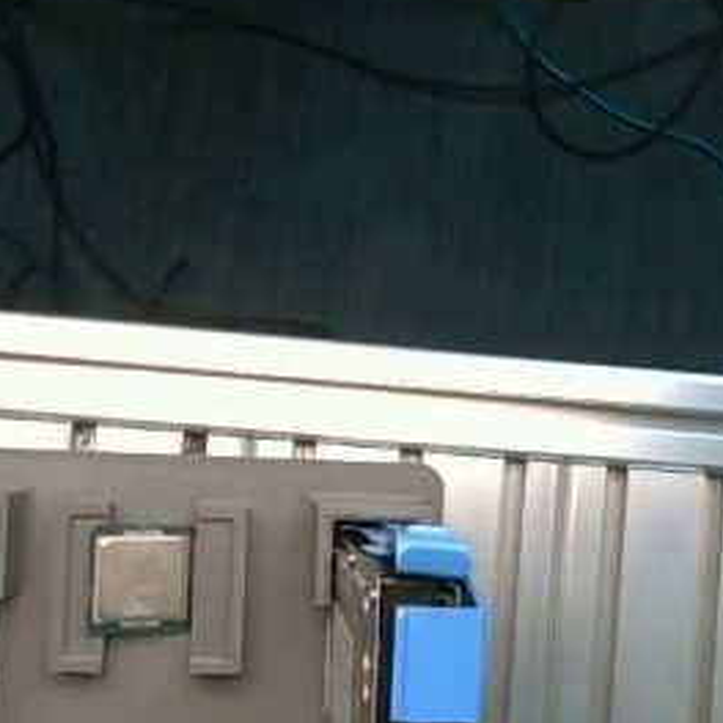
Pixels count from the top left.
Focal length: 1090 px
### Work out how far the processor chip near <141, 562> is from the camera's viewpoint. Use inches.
It's roughly 14.8 inches from the lens.

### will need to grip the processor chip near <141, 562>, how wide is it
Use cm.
It measures about 3.2 centimetres.

